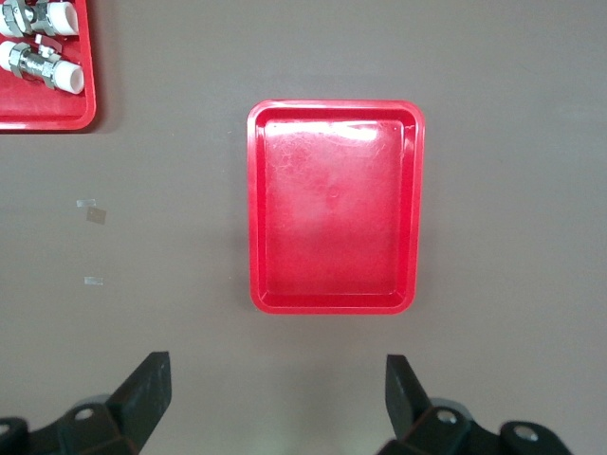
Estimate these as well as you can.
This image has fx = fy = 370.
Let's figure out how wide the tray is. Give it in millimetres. 265 millimeters
